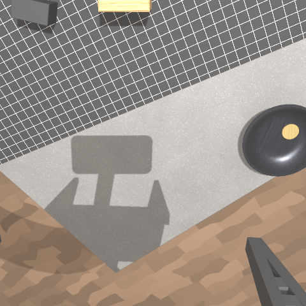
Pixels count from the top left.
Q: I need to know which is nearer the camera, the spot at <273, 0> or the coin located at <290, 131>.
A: It looks like the spot at <273, 0> is nearer.
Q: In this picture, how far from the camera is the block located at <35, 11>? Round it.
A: About 34 cm from the camera.
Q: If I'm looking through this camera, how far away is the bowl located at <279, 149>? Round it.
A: The bowl located at <279, 149> sits about 43 cm away.
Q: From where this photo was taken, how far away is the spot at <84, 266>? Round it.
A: 155 cm from the camera.
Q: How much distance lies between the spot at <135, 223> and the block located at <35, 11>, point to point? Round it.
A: Roughly 30 cm in a straight line.
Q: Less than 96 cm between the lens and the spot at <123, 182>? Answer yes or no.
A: Yes
